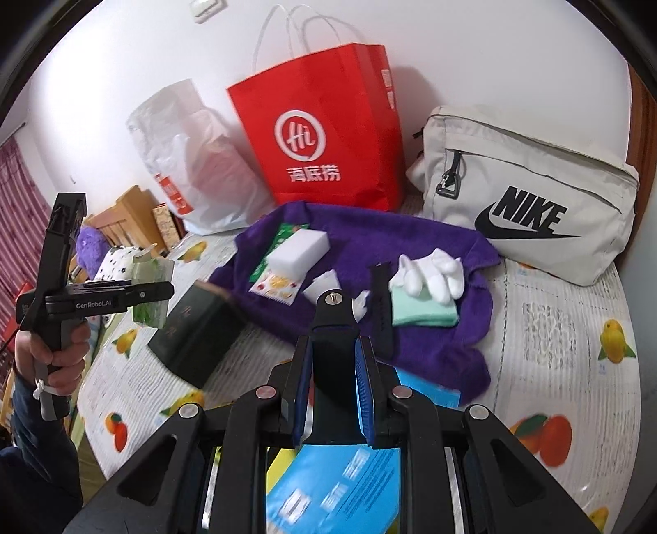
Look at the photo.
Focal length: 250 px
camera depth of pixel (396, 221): 34.0 cm.
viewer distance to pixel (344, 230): 38.9 cm.
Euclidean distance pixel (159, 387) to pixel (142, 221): 81.6 cm.
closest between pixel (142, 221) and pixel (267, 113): Pixel (267, 113).
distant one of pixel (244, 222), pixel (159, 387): Pixel (244, 222).
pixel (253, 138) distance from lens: 36.1 cm.
